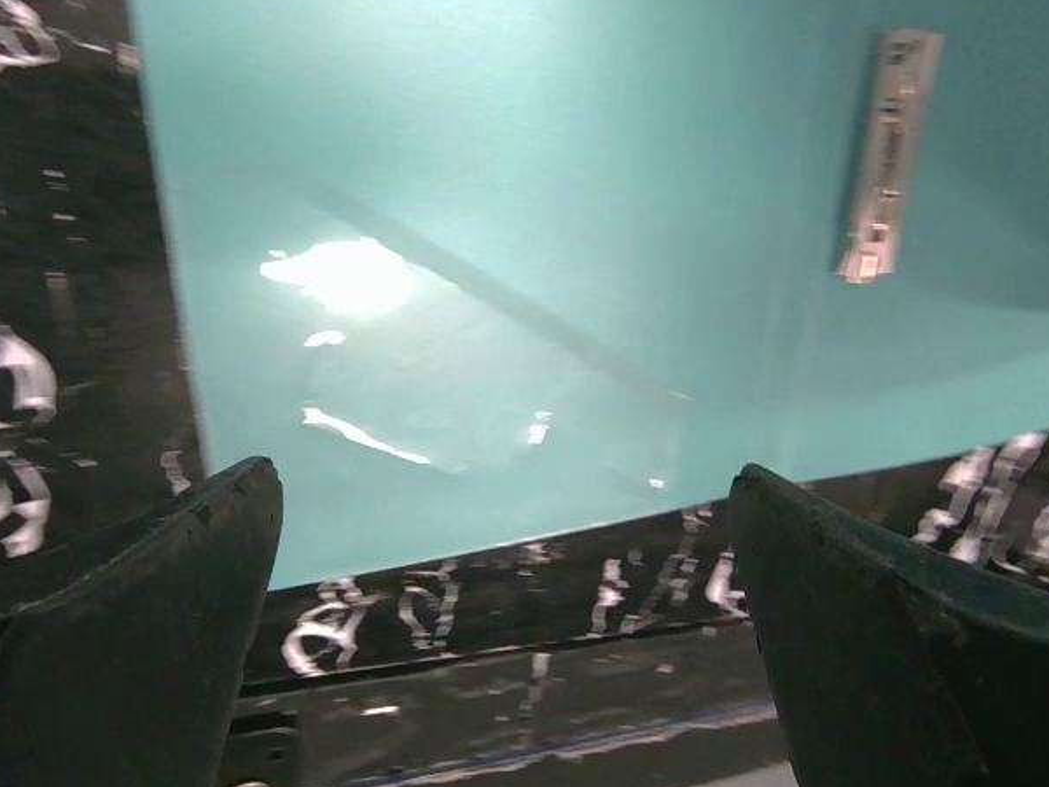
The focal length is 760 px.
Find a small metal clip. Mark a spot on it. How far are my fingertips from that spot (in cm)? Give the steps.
Where the fingertips would meet: at (502, 471), depth ≈ 14.9 cm
Small metal clip: at (911, 46), depth ≈ 29.3 cm
Forward = object depth - fingertip depth = 29.3 - 14.9 = 14.4 cm
Right of the fingertips ≈ 15.8 cm
Down from the fingertips ≈ -14.9 cm
Distance = √(forward² + right² + down²) = √(14.4² + 15.8² + (-14.9)²) = 26.1 cm
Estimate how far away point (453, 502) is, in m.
0.305
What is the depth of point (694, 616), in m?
0.387
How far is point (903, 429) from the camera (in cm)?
38.4
